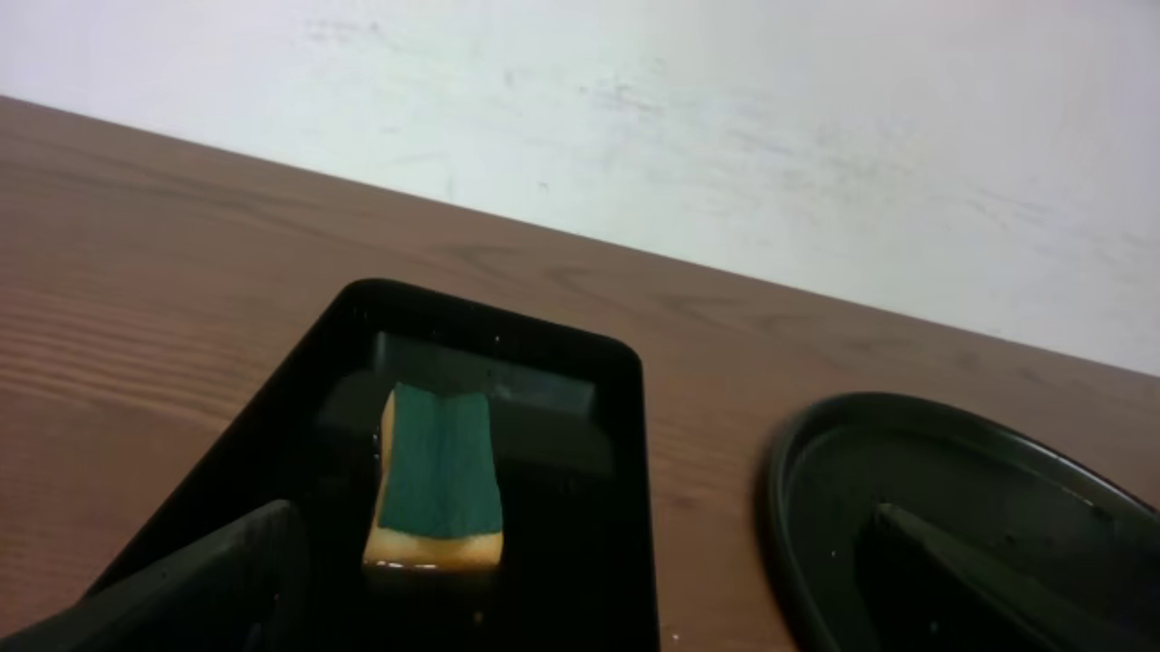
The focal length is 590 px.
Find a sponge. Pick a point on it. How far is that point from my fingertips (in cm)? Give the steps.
Where the fingertips would meet: pixel (579, 535), depth ≈ 9.5 cm
Sponge: pixel (437, 526), depth ≈ 26.0 cm
Forward = object depth − fingertip depth = 26.0 − 9.5 = 16.5 cm
Right of the fingertips ≈ -6.4 cm
Down from the fingertips ≈ 5.4 cm
Straight-line distance = √(forward² + right² + down²) = √(16.5² + (-6.4)² + 5.4²) = 18.5 cm
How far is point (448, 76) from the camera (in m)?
0.533
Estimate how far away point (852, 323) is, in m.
0.633
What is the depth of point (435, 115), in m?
0.550
